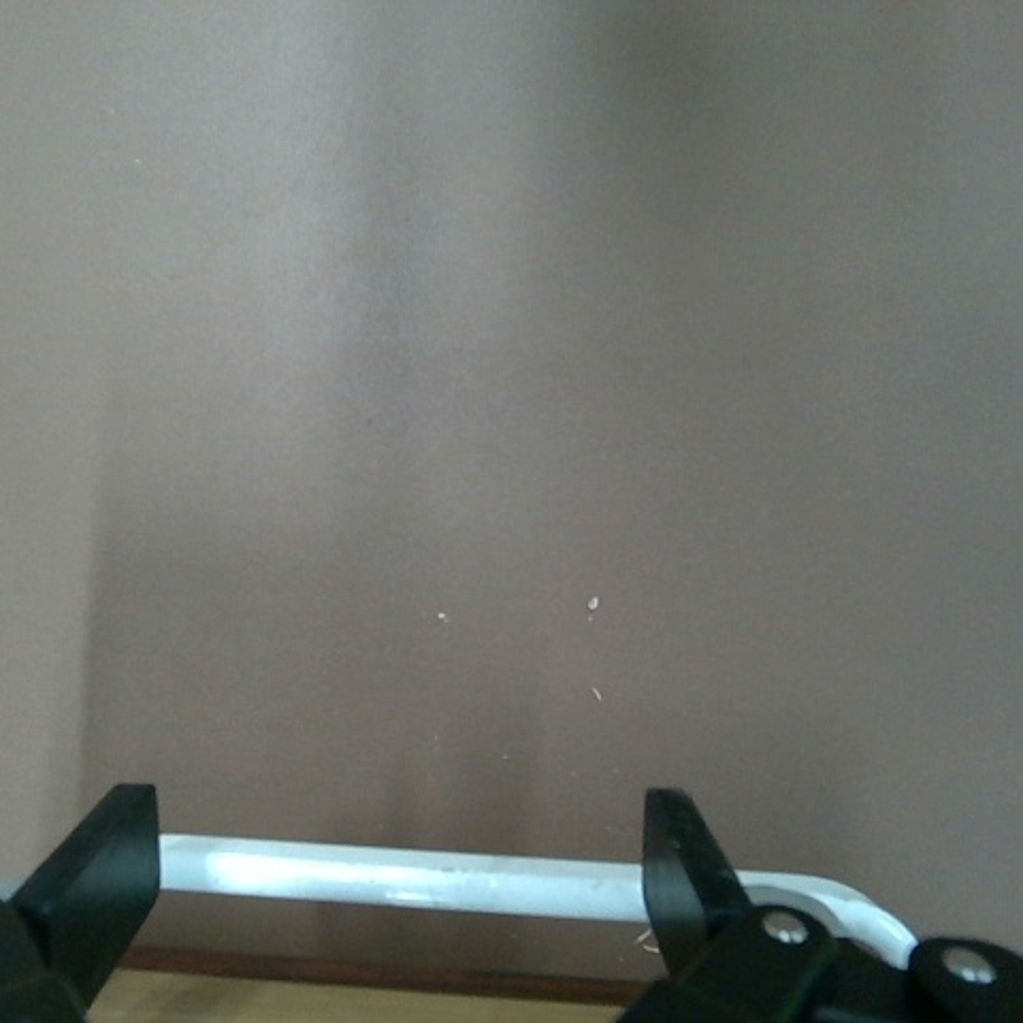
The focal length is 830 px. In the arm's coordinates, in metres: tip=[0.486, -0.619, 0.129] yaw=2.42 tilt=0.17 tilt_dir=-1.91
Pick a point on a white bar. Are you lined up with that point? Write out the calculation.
White bar: at (192, 868)
Where the gripper would land: (450, 717)
Error right in the image ≈ -0.040 m
Error up in the image ≈ -0.005 m
Image right, in the arm's axes = (cos(yaw), sin(yaw)) = (cos(2.42), sin(2.42)) = (-0.751, 0.661)
Image up, in the arm's axes = (-sin(yaw), cos(yaw)) = (-0.661, -0.751)
Move = error right * image right + error up * image up = -0.040 * (-0.751, 0.661) + (-0.005) * (-0.661, -0.751) = (0.033, -0.023) m
Goal = tip + move = (0.486, -0.619) + (0.033, -0.023) = (0.519, -0.642) m
Distance to move = sqrt(0.033^2 + (-0.023)^2) = 0.040 m
Lined up (within 0.02 m)? 0.040 >= 0.02, so no
